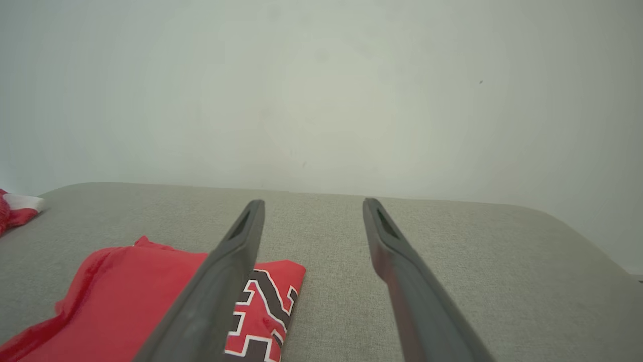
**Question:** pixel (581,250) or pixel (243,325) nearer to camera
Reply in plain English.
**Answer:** I'd say pixel (243,325).

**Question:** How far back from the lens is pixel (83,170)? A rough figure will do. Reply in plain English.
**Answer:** Roughly 744 millimeters from the viewpoint.

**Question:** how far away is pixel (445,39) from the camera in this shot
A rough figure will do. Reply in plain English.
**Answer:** It's 475 millimeters away.

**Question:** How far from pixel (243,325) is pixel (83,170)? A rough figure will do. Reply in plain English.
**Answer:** Approximately 905 millimeters.

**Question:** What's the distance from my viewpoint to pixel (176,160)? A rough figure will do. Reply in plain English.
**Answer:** The camera is 677 millimeters from pixel (176,160).

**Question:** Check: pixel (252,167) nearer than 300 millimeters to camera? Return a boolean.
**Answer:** false

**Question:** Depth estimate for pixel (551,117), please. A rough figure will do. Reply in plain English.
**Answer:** 501 millimeters, roughly.

